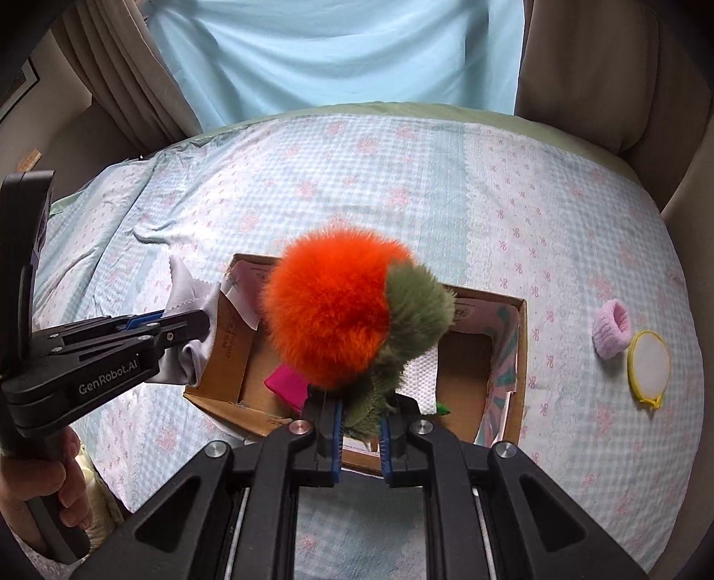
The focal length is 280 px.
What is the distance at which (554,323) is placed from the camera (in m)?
0.290

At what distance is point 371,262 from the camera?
9.1 centimetres

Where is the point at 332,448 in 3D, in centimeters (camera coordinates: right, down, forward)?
(-0.7, 4.3, 7.4)

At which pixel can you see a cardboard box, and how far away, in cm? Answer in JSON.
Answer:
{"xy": [520, 339], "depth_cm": 20.7}

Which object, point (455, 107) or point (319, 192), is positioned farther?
point (455, 107)

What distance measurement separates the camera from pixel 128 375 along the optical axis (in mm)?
85

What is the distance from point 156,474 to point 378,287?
1.528 ft

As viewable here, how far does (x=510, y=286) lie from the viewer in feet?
1.058

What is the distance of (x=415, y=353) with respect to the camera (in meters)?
0.090

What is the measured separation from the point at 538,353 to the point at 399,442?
0.295 metres

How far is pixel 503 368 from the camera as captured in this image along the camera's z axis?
0.236 meters

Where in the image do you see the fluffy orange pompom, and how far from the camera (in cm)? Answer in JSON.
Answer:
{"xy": [330, 308], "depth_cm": 8.9}

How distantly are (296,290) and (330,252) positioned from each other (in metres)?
0.018

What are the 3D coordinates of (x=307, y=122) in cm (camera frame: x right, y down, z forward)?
(-12.3, -45.3, 55.2)

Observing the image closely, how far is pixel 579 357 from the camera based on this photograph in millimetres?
264

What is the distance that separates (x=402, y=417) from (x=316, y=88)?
104.3 centimetres

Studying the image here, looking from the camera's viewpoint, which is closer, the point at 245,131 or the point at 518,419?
the point at 518,419

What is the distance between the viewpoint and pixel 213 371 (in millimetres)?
270

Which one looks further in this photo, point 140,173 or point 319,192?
point 140,173
